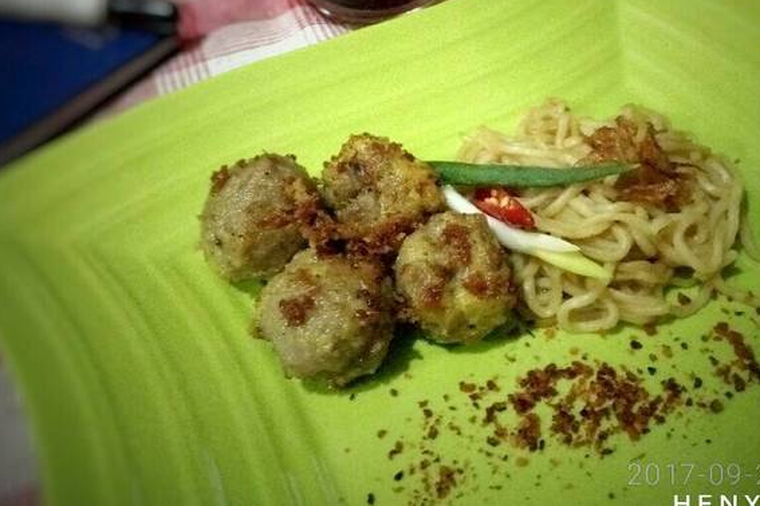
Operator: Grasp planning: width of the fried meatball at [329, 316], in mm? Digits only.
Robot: 36
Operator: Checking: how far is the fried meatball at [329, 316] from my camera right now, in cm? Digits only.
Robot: 33.7
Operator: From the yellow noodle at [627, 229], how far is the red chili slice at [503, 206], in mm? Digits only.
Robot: 37
